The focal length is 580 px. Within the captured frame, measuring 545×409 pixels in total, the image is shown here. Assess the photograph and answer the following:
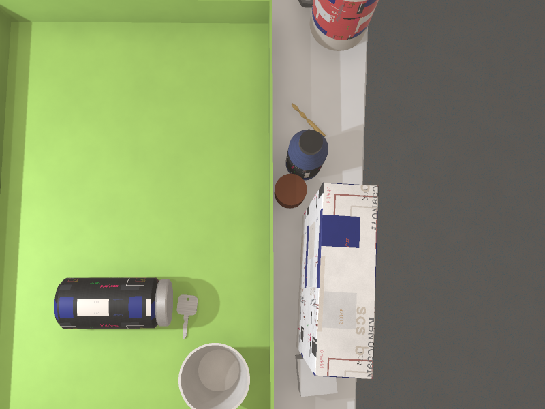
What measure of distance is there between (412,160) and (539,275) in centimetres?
44.5

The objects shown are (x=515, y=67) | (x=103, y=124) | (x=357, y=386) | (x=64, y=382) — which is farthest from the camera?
(x=515, y=67)

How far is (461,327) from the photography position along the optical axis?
149.6 cm

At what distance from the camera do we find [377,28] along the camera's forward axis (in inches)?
63.22

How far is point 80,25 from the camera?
88.4 centimetres

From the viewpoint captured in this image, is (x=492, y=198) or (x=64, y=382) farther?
(x=492, y=198)

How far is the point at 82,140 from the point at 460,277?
3.453 ft

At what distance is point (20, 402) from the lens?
0.81 metres

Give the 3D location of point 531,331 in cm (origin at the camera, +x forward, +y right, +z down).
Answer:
(149.9, 66.8, 32.8)

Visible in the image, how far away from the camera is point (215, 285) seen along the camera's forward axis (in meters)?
0.83

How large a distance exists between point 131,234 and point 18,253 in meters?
0.16

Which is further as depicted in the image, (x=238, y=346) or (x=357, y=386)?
(x=357, y=386)

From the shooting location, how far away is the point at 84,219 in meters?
0.84

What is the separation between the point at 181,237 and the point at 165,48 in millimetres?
290

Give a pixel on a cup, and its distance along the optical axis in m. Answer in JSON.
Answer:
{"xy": [214, 377], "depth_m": 0.812}

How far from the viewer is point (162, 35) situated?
0.89 metres

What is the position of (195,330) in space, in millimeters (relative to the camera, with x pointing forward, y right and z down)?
(824, -109, 179)

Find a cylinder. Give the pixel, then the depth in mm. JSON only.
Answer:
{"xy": [290, 191], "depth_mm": 826}

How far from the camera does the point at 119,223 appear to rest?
2.766 feet

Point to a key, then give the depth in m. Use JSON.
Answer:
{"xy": [187, 309], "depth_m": 0.825}
